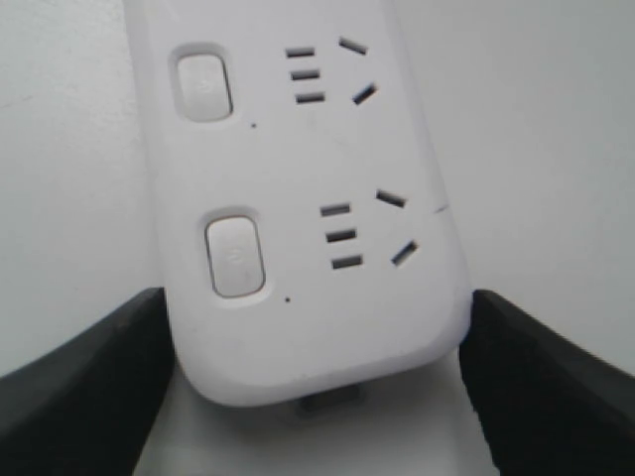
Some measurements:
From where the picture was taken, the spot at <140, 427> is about 0.07 m away.
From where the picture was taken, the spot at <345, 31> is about 0.11 m away.
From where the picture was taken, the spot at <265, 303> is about 0.09 m away.
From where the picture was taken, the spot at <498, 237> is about 0.15 m away.
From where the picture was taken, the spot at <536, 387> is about 0.08 m away.
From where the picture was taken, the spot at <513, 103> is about 0.16 m away.
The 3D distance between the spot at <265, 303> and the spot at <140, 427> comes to 0.03 m.
